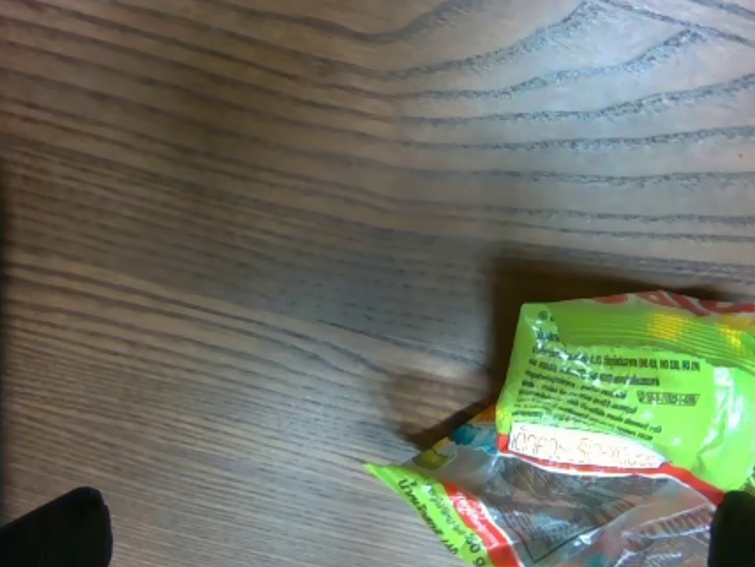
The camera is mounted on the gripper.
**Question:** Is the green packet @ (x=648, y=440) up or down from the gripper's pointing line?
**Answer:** down

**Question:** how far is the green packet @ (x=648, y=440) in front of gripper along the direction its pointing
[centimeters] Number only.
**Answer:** 6.5

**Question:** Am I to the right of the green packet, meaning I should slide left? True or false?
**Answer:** false

